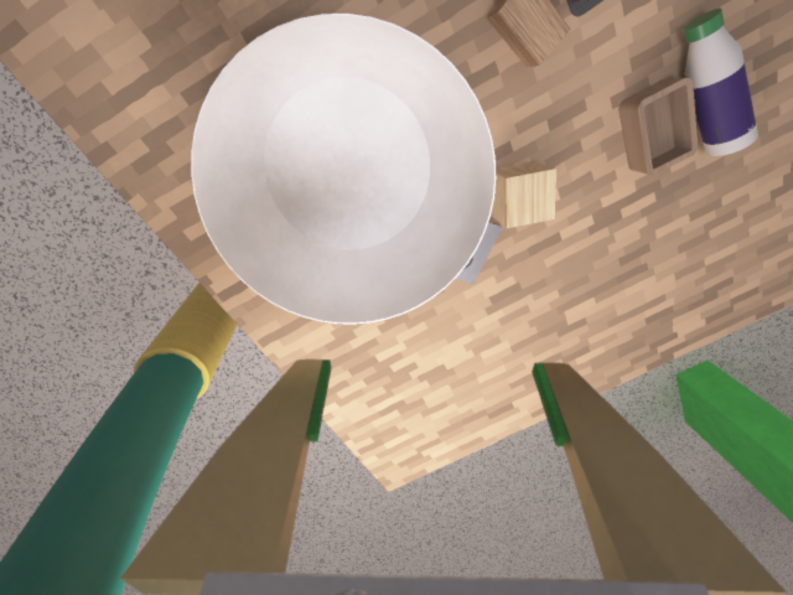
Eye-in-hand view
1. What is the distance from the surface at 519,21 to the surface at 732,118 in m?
0.256 metres.
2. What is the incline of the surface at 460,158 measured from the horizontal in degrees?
74°.
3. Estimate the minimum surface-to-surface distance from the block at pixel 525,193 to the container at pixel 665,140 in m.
0.105 metres.
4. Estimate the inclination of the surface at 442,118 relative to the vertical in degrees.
20°.
